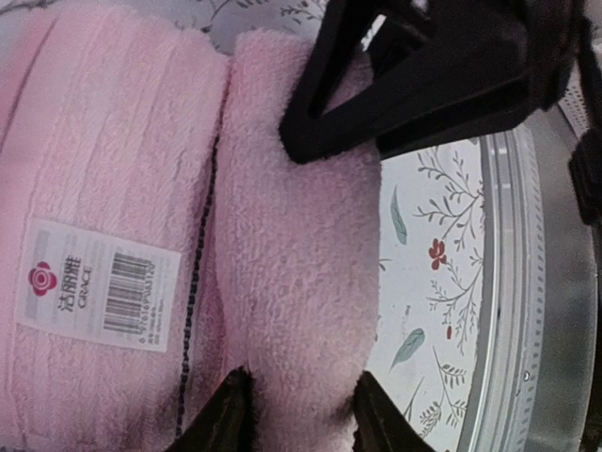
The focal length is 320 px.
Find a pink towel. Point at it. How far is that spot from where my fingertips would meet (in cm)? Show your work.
Where the fingertips would meet: at (299, 383), depth ≈ 9.4 cm
Pink towel: at (297, 226), depth ≈ 9.0 cm
Ahead = object depth - fingertip depth = 9.0 - 9.4 = -0.4 cm
Right of the fingertips ≈ -0.1 cm
Down from the fingertips ≈ -5.0 cm
Distance = sqrt(ahead^2 + right^2 + down^2) = sqrt((-0.4)^2 + (-0.1)^2 + (-5.0)^2) = 5.0 cm
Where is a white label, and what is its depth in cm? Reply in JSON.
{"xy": [90, 286], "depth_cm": 8.0}
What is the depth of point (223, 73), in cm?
10.9
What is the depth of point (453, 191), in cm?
19.8
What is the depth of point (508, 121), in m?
0.09
